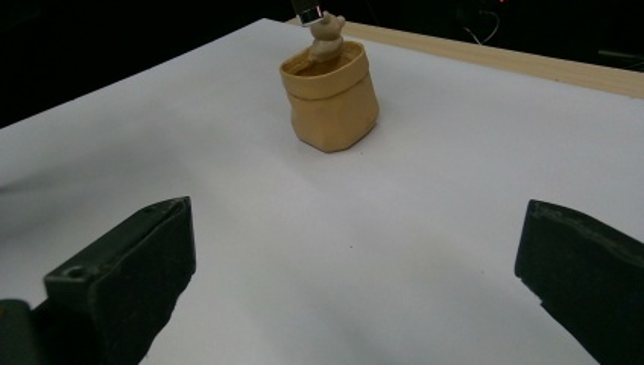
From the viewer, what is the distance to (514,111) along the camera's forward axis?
1.015ft

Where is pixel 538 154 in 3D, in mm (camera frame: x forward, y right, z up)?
(264, 174, 22)

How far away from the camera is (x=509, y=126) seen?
29.5 cm

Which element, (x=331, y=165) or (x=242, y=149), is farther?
(x=242, y=149)

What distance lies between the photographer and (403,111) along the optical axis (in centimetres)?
34.2

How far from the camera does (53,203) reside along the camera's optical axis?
334mm

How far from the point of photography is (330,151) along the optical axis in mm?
308

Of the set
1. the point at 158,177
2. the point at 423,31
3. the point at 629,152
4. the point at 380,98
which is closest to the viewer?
the point at 629,152

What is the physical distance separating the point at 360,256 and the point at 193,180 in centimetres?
18.5

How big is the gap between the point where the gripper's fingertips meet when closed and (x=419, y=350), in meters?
0.11

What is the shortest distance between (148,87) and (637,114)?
23.46 inches

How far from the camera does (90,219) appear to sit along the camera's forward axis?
0.30 metres

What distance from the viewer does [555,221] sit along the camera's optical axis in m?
0.07

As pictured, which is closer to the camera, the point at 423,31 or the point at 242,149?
the point at 242,149

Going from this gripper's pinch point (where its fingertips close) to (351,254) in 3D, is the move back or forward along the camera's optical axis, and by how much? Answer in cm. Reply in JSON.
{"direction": "forward", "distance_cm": 11.3}

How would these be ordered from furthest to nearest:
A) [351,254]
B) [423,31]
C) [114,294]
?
[423,31]
[351,254]
[114,294]

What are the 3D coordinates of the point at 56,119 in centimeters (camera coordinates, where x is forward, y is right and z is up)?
(48.8, -39.4, 9.4)

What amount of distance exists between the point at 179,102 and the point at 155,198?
0.638ft

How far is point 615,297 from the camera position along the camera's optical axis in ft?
0.20

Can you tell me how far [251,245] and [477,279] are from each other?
155 mm

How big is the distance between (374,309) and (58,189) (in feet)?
1.17

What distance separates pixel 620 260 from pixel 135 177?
37.5 centimetres

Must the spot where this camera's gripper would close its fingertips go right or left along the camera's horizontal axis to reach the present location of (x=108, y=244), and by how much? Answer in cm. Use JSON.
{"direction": "left", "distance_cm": 5.1}

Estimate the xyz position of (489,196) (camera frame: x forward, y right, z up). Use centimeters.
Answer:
(24.0, 12.3, -1.1)

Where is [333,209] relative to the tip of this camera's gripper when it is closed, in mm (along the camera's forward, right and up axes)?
(147, 0, -14)

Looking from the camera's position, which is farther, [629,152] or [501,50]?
[501,50]

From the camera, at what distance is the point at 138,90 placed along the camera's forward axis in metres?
0.51
